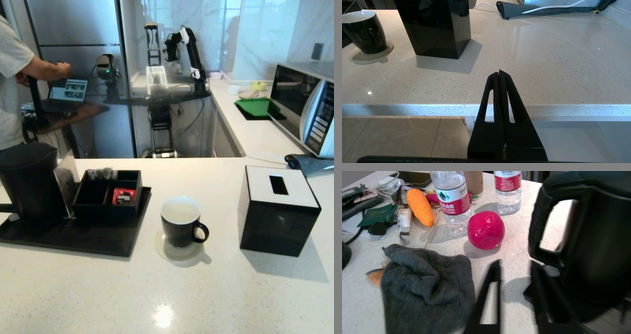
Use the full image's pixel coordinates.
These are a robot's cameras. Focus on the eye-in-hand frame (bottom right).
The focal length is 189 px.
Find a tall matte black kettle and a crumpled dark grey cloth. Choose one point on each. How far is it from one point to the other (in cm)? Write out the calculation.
Tall matte black kettle: pixel (609, 235), depth ≈ 23.2 cm
Crumpled dark grey cloth: pixel (426, 293), depth ≈ 32.5 cm
Gap in the image plane ≈ 27.5 cm
Depth gap = 32.5 − 23.2 = 9.3 cm
Total distance = √(gap in the image plane² + depth gap²) = √(27.5² + 9.3²) = 29.0 cm
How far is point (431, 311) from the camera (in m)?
0.325
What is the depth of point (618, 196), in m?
0.198
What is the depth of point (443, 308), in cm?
32.7
